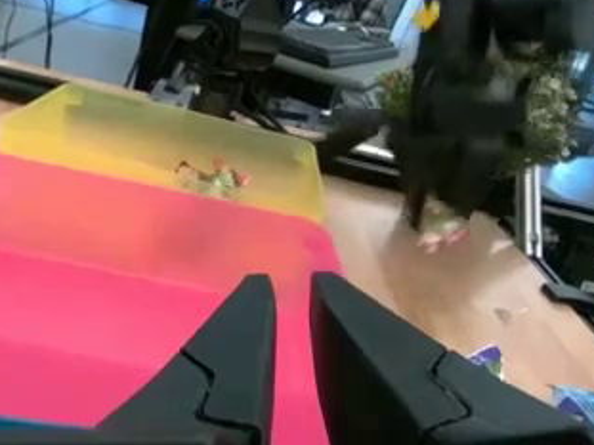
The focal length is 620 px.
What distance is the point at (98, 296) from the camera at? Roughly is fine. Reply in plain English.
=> Somewhere near 41 cm.
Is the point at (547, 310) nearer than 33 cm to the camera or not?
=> No.
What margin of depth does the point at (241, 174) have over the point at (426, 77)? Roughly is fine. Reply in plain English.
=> It's 13 cm deeper.
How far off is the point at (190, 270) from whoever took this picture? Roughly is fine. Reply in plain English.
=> The camera is 45 cm from the point at (190, 270).
